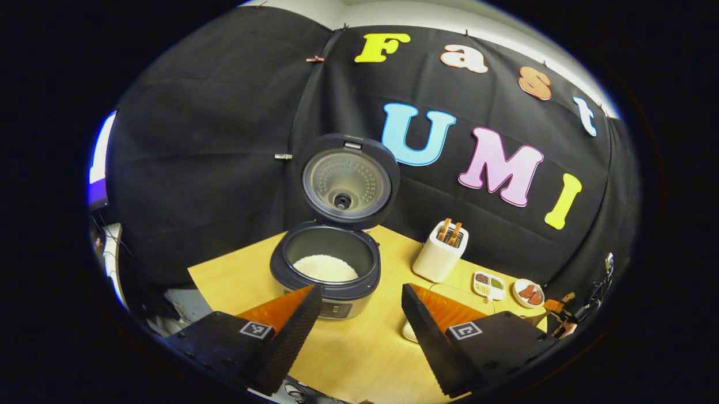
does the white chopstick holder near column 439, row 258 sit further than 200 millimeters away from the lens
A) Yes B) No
A
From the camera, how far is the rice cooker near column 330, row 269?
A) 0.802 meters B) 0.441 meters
B
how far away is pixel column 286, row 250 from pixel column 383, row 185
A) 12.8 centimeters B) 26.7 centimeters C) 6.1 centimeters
B
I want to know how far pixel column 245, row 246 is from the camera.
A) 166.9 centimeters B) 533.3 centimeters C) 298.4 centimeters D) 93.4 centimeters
D
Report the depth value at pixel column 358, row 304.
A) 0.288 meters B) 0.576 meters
A
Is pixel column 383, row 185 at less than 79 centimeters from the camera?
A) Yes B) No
A
